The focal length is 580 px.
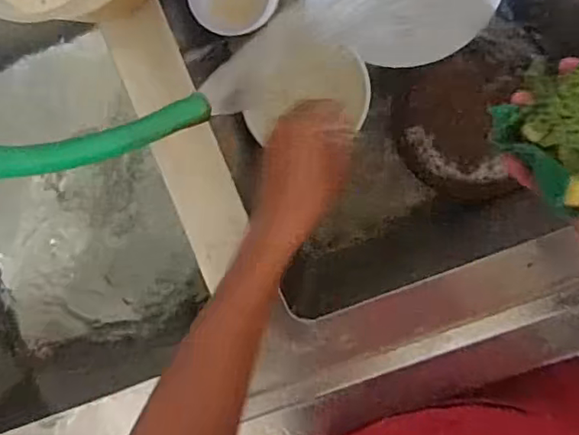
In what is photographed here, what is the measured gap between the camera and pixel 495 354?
52.8cm

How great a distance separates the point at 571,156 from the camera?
38.2cm

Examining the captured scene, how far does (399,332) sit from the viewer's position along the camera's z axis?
0.56 meters

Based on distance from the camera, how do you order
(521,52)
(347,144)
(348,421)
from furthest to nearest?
1. (521,52)
2. (348,421)
3. (347,144)

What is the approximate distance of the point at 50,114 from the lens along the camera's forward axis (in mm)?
707

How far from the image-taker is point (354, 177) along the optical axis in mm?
762

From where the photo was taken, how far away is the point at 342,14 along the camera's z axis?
69.3cm

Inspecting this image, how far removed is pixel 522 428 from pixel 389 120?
38.2 centimetres

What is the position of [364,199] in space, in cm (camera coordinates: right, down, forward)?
(9.6, -2.8, 76.2)

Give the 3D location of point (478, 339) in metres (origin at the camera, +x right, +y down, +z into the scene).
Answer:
(0.161, 0.100, 0.530)

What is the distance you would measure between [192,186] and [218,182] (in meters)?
0.02

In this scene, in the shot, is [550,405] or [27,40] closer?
[550,405]

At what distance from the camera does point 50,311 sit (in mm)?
704

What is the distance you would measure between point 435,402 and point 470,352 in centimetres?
5.2

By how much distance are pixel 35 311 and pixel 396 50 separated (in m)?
0.54

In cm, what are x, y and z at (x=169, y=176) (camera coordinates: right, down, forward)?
(-11.2, -3.9, 53.0)

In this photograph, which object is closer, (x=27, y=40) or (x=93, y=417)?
(x=93, y=417)

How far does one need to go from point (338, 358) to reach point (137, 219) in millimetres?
287

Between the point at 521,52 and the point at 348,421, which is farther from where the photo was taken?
the point at 521,52

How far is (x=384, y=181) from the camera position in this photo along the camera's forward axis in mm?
755

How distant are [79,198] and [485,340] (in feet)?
1.53

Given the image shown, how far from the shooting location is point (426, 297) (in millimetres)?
555

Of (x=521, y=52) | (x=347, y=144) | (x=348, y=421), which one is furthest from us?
(x=521, y=52)
